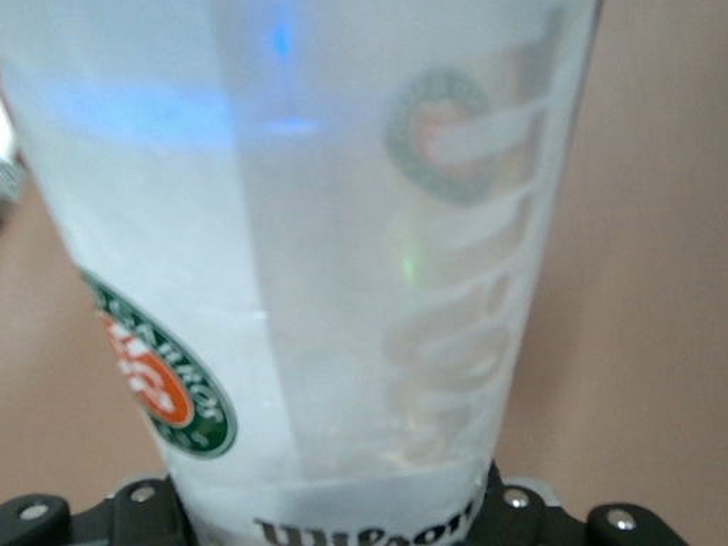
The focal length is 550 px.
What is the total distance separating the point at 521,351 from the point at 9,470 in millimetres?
323

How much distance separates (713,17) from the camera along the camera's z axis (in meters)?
0.27

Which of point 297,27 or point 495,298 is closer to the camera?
point 297,27

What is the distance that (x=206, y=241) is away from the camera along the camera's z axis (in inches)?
2.71

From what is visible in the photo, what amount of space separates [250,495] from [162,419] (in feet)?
0.07

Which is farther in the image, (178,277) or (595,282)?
(595,282)

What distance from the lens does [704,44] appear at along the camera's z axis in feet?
0.88

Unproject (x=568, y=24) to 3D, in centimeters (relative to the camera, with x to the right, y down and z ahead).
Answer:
(2.5, -3.0, 6.5)

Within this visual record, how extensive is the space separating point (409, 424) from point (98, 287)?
0.05m

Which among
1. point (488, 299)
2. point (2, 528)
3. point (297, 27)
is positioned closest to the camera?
point (297, 27)

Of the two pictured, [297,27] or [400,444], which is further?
[400,444]

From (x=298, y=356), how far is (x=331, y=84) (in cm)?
3.7

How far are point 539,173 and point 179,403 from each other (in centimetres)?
6.3

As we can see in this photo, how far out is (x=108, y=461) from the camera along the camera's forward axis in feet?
1.09

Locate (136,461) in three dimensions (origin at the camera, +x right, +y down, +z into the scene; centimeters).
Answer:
(-13.2, 11.0, 32.6)

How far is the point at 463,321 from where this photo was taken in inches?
3.17

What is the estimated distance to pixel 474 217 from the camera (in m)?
0.07

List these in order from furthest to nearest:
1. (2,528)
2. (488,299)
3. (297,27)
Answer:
(2,528) > (488,299) > (297,27)

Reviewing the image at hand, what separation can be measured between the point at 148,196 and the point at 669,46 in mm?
294

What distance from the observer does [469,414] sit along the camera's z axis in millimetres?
90

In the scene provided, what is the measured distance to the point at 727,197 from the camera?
255 millimetres

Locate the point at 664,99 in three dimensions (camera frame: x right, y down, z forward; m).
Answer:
(0.152, -0.087, 0.269)

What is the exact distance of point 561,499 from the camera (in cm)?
25.7
